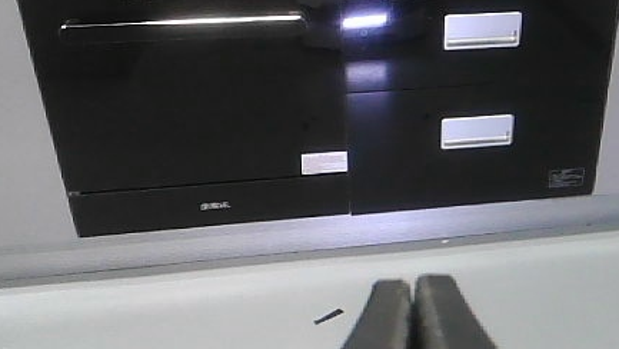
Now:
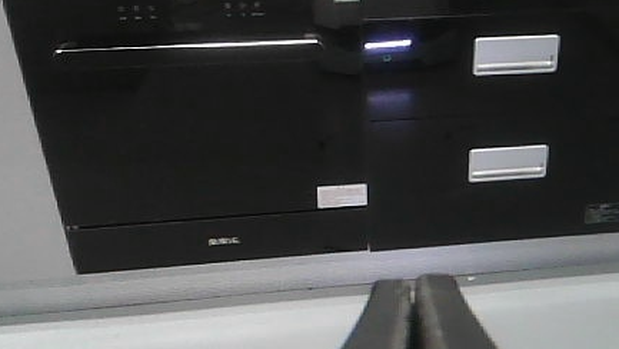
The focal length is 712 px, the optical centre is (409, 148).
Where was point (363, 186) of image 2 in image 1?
[344, 153]
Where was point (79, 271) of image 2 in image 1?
[80, 234]
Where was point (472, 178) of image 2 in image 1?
[444, 145]
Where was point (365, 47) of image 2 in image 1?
[344, 24]
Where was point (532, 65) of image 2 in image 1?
[497, 40]
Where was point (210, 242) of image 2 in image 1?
[203, 207]
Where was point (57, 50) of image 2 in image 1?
[62, 26]
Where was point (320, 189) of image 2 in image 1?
[304, 156]
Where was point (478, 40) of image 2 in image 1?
[447, 17]
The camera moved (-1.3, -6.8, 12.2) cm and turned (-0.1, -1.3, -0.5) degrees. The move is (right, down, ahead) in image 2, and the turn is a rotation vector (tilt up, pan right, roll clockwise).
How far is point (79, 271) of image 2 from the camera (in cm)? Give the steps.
In image 1: (80, 234)
Lens distortion: small
With the camera's turn undone = (80, 234) rotated by (0.1, 1.3, 0.5) degrees = (99, 229)
Parallax in y = 229 − 271 = -42 px
Pixels from centre = 229 − 148 = 81 px
Depth = (focal length × move down − pixels from centre × move ahead) ÷ parallax = (712 × (-6.8) − 81 × 12.2) ÷ (-42) = (-4841.6 − 988.2) ÷ (-42) = -5829.8 ÷ (-42) = 138.8 cm
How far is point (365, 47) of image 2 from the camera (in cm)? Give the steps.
In image 1: (344, 24)
Lens distortion: small
With the camera's turn undone = (344, 24) rotated by (0.1, 1.3, 0.5) degrees = (361, 22)
Parallax in y = 22 − 47 = -25 px
Pixels from centre = 22 − 148 = -126 px
Depth = (focal length × move down − pixels from centre × move ahead) ÷ parallax = (712 × (-6.8) − (-126) × 12.2) ÷ (-25) = (-4841.6 − (-1537.2)) ÷ (-25) = -3304.4 ÷ (-25) = 132.2 cm
